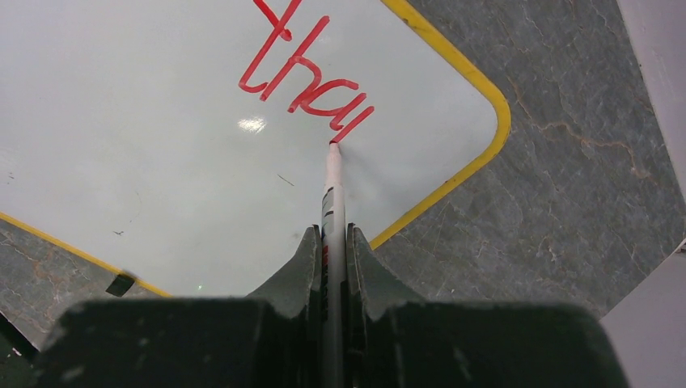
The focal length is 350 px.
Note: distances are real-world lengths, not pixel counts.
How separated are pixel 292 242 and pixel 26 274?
231 mm

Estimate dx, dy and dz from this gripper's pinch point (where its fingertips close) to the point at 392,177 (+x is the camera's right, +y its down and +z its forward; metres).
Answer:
(0.029, -0.026, 0.035)

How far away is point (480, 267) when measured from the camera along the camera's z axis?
40.4 centimetres

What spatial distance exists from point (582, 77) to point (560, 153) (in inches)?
3.76

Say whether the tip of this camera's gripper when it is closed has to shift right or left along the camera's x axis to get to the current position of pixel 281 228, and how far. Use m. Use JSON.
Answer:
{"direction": "left", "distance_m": 0.036}

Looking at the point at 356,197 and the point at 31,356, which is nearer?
the point at 356,197

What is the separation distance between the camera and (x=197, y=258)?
24.8cm

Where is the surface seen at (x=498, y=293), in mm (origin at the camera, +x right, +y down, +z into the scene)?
(187, 117, 414)

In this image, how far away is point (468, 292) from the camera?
40.2 centimetres

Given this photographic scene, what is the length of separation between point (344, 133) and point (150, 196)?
0.13 metres

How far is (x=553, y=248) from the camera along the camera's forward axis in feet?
1.41

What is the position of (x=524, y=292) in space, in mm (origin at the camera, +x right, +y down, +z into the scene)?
(224, 119, 425)

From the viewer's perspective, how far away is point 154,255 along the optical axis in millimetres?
254

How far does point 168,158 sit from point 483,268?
35.1 cm

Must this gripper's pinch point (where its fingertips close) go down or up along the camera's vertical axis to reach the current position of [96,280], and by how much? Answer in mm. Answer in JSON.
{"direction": "down", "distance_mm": 56}

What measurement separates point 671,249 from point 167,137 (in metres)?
0.65

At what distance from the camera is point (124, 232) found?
0.24m

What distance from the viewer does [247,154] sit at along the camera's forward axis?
0.19 m

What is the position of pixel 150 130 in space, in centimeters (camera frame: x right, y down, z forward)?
(-10.3, -3.5, 18.8)

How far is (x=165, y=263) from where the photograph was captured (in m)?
0.26

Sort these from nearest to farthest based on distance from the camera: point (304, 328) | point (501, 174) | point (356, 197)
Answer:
point (304, 328)
point (356, 197)
point (501, 174)

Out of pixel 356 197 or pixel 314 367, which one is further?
pixel 356 197

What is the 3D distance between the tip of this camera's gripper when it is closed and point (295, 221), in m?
0.07

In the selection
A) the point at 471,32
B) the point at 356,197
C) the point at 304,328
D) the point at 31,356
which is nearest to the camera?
the point at 304,328

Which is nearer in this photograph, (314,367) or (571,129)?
(314,367)

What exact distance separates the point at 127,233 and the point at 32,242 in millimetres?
105

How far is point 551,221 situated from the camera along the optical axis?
425mm
